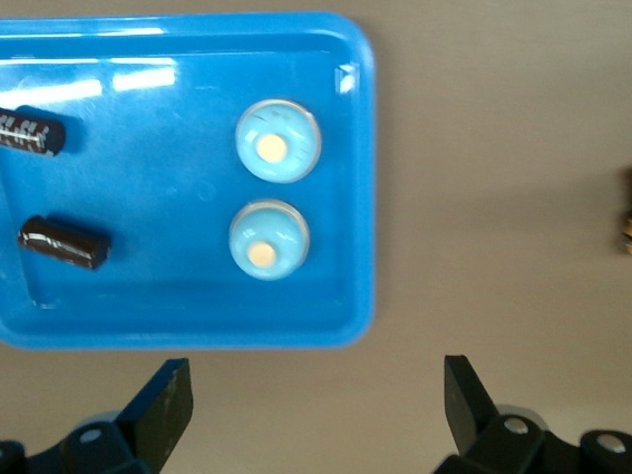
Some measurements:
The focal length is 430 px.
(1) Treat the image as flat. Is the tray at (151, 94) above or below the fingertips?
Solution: Above.
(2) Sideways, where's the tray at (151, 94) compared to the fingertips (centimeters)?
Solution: 14.1 cm to the left.
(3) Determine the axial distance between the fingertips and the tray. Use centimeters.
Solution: 19.2 cm.
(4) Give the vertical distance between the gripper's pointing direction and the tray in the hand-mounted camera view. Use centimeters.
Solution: 12.8 cm up.
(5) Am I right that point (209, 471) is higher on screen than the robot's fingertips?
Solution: No.
